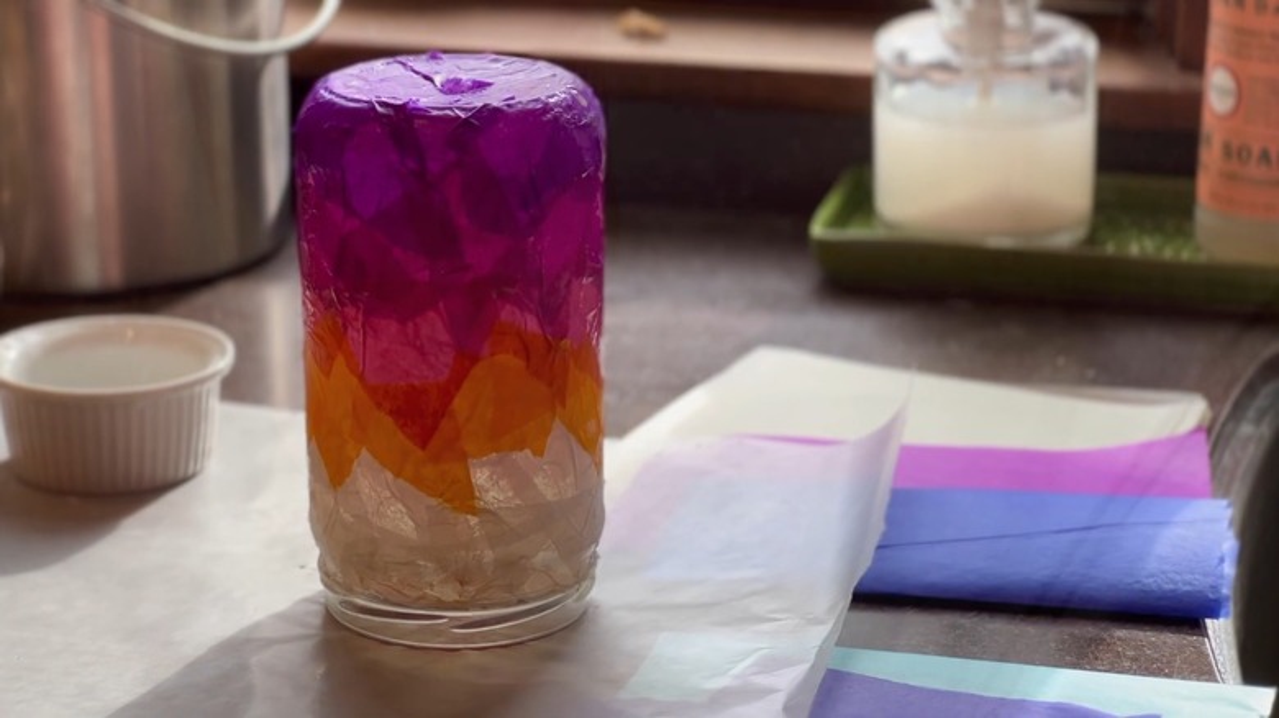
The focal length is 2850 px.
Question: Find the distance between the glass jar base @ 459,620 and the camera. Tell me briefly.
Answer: 79.3 cm.

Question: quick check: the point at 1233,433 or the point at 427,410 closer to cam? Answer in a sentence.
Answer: It looks like the point at 427,410 is nearer.

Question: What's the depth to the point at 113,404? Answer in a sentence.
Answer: The point at 113,404 sits about 87.6 cm away.

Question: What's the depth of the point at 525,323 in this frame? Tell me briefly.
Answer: 77.9 cm.

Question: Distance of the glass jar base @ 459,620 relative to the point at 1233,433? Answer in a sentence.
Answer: My estimate is 31.1 cm.

